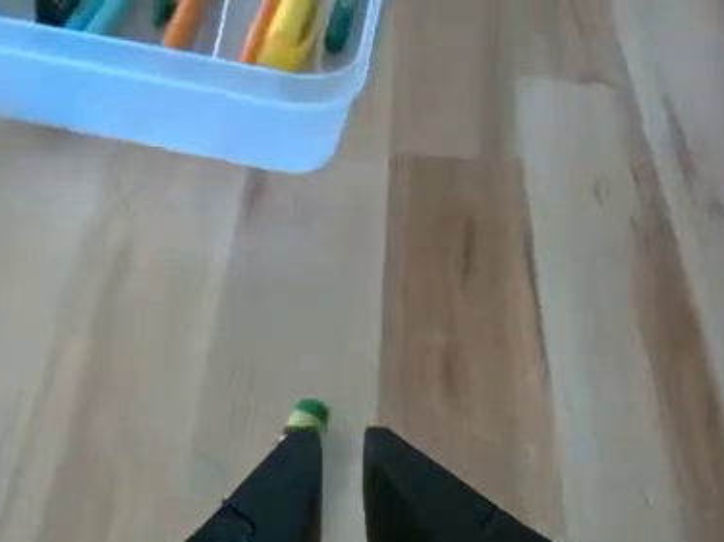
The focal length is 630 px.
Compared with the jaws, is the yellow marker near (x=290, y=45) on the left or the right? left
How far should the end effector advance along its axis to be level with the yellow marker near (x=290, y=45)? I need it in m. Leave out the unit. 0.143
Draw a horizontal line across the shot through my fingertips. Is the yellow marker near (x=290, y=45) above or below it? above
